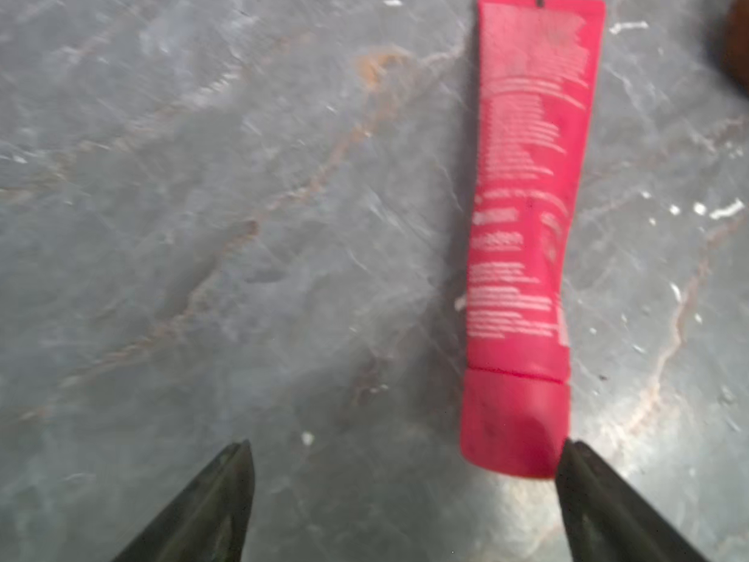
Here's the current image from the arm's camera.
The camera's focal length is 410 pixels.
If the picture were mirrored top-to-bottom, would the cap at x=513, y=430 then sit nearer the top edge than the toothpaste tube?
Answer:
yes
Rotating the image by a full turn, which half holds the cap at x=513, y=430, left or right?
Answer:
right
